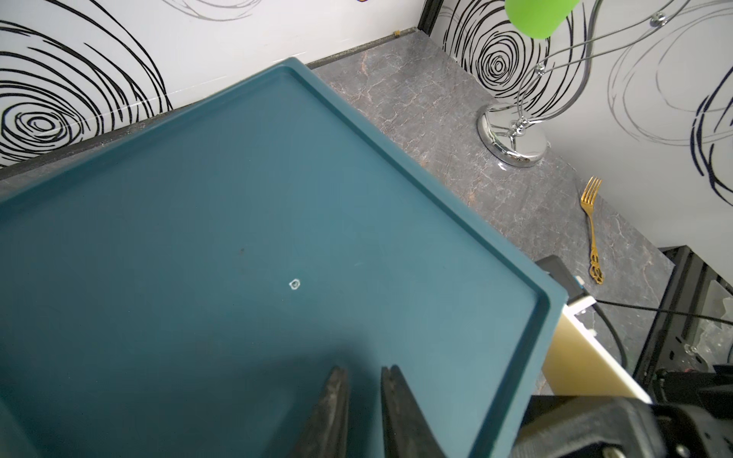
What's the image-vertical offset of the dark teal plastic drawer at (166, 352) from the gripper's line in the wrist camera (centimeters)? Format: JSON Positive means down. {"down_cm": -0.8}
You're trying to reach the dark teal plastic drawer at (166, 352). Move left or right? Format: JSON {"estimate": "left"}
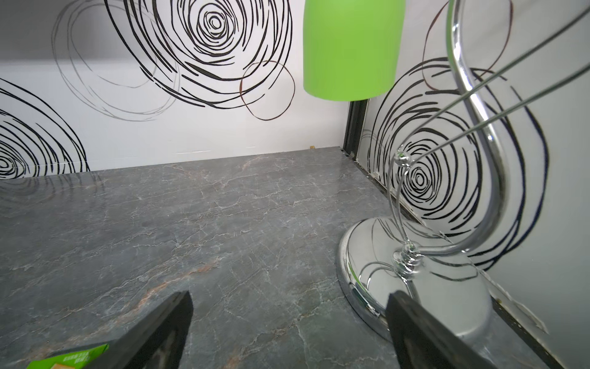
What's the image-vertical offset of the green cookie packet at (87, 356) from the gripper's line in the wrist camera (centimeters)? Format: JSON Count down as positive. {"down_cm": 10.0}
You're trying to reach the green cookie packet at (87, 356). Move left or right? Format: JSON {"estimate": "left"}
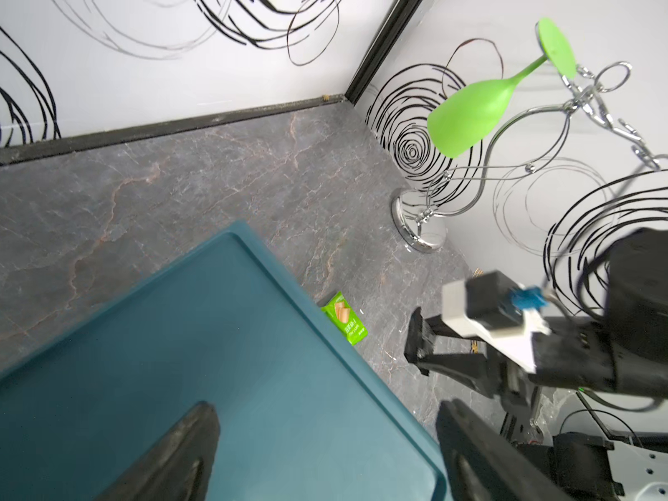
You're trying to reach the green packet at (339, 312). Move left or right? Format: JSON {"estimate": "right"}
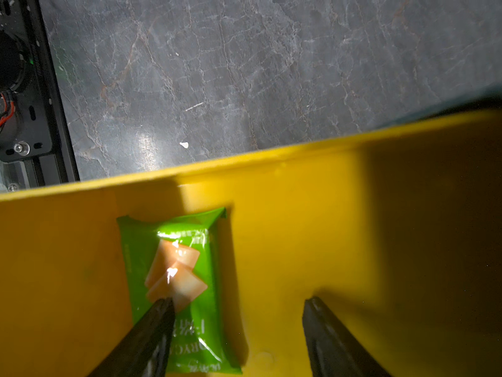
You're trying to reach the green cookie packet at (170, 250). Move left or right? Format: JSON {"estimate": "left"}
